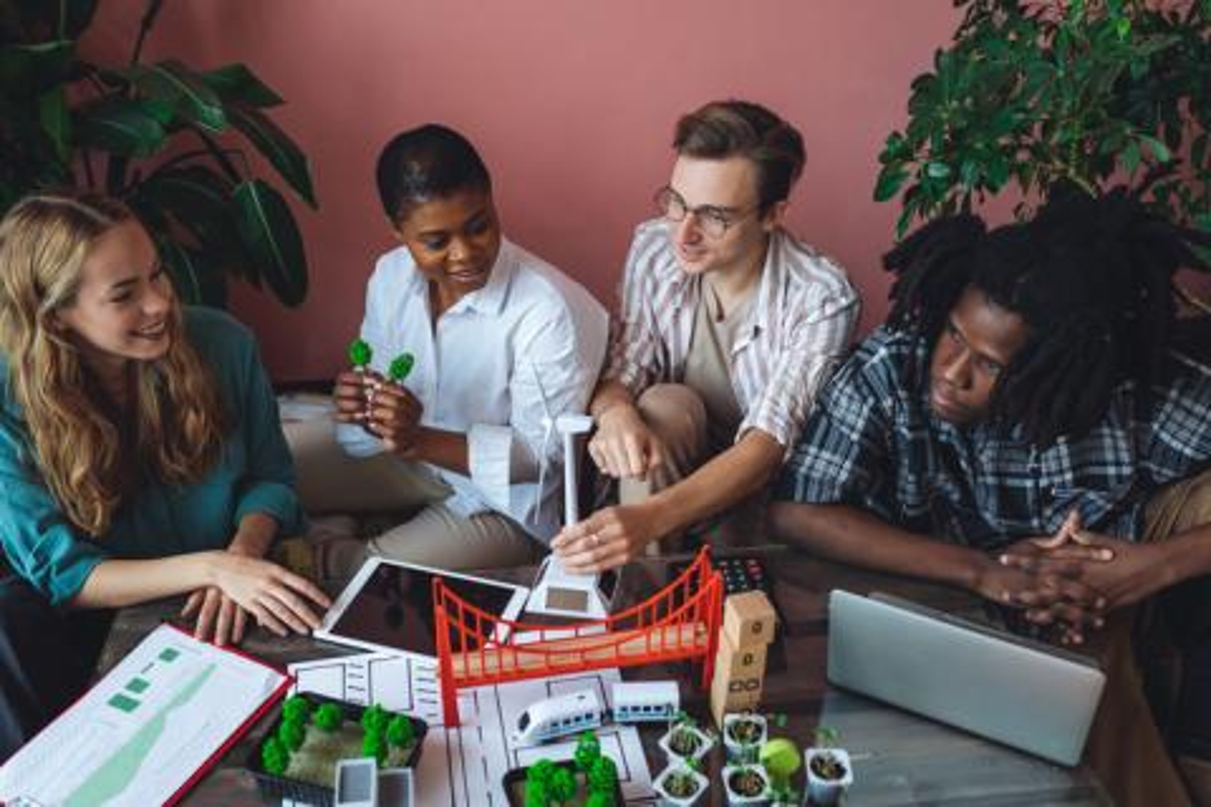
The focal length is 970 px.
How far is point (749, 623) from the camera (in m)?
1.051
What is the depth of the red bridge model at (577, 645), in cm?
110.4
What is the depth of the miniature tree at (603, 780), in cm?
95.5
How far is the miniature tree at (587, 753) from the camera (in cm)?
97.7
